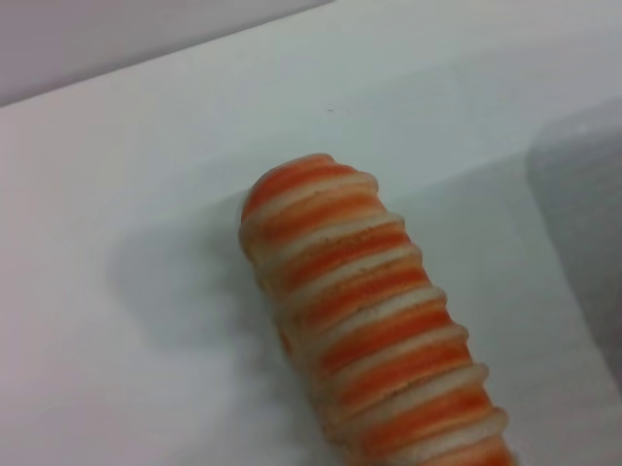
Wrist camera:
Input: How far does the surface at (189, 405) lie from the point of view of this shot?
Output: 229 mm
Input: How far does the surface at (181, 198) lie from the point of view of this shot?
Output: 263 mm
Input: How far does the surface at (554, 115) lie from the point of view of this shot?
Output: 288 mm
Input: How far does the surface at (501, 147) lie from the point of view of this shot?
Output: 280 mm
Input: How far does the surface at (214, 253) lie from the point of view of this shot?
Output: 254 mm
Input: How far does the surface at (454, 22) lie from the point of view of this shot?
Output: 308 mm
